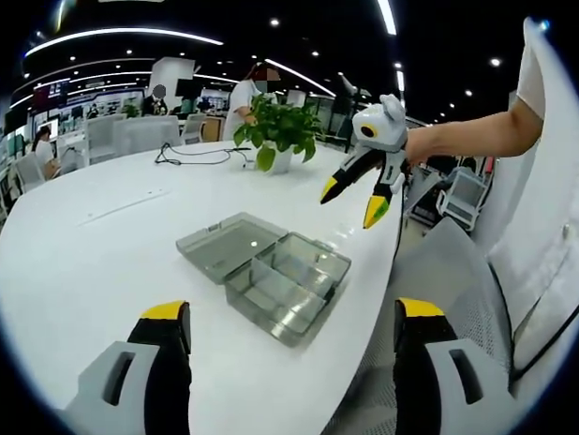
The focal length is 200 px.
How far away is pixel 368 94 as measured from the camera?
4.379 metres

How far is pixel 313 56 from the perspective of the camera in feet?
11.554

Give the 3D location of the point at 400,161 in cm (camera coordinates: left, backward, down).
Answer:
(-16.7, -25.6, -8.4)

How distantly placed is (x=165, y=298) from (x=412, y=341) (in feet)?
0.917

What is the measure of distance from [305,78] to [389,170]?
575.8 centimetres

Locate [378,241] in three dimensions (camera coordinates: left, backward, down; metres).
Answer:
(-0.226, -0.462, 0.061)

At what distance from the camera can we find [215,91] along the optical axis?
4.408 metres

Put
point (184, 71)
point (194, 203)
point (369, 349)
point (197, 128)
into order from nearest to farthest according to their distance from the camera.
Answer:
1. point (369, 349)
2. point (194, 203)
3. point (197, 128)
4. point (184, 71)

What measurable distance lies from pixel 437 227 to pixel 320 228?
271 millimetres

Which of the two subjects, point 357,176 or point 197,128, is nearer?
point 357,176

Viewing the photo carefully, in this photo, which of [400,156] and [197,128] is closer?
[400,156]

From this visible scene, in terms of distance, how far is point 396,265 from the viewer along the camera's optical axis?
374mm

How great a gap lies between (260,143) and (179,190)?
34.3cm

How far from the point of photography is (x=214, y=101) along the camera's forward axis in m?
4.494

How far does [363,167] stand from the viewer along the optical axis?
0.309 meters

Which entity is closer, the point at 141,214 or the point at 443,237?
the point at 443,237

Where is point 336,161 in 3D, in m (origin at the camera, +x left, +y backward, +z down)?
(-0.328, -1.306, -0.386)

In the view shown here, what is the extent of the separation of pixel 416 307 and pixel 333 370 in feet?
0.527

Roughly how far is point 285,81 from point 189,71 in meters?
2.784

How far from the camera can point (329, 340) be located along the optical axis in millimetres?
216

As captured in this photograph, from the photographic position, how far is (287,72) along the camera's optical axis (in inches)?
174.69

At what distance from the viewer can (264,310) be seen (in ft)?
0.649

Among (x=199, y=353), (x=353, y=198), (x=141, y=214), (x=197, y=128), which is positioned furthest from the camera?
(x=197, y=128)
